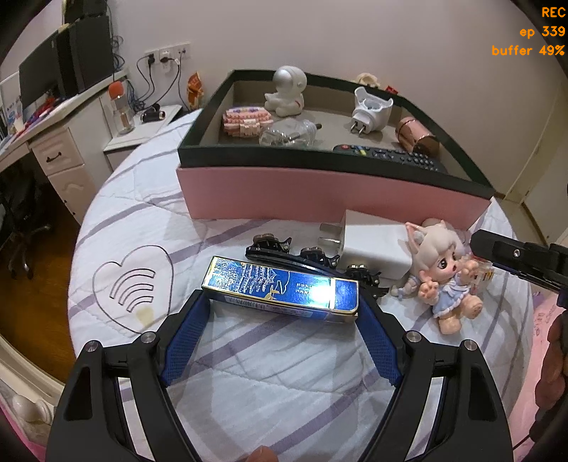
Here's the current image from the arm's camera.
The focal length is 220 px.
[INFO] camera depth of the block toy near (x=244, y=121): 194 mm
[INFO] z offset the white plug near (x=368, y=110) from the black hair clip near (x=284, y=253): 106 mm
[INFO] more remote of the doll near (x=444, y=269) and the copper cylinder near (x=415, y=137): the copper cylinder
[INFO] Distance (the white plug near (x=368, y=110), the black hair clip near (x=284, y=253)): 232 mm
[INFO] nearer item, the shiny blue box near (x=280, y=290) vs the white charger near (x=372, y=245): the shiny blue box
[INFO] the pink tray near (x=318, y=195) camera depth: 141 mm
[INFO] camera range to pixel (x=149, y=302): 110 mm
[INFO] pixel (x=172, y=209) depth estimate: 155 mm
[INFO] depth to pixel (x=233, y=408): 82 mm
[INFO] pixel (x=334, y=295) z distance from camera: 103 mm
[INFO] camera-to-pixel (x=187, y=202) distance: 141 mm
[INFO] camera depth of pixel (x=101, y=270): 116 mm
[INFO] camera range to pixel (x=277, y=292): 103 mm
